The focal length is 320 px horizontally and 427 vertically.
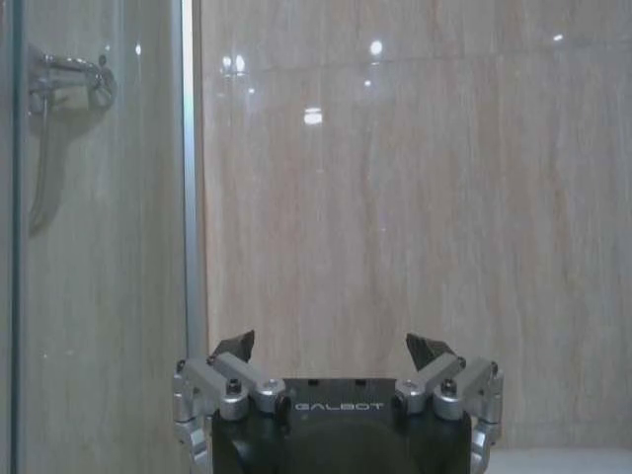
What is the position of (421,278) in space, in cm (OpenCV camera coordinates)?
(21.5, 5.4, 67.5)

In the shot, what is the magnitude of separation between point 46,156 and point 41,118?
0.070 m

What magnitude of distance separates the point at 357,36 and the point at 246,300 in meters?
0.508

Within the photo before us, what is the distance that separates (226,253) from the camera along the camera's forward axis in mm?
708

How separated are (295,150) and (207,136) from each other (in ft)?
0.662

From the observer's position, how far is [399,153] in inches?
27.61

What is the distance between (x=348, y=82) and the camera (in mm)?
726

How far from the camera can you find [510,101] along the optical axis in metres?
0.698

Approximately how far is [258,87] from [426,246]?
45.8 cm

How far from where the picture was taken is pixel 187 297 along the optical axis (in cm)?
65.5

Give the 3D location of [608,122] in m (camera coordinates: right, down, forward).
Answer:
(0.618, -0.194, 0.683)

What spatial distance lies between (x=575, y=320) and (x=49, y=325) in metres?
1.087

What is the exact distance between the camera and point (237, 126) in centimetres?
73.3

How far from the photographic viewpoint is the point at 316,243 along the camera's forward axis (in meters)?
0.696

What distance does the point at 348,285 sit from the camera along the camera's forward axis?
2.244 feet

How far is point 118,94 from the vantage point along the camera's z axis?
0.686 m

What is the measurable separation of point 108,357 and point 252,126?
1.543ft

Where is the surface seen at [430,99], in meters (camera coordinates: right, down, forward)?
(0.246, -0.240, 0.709)
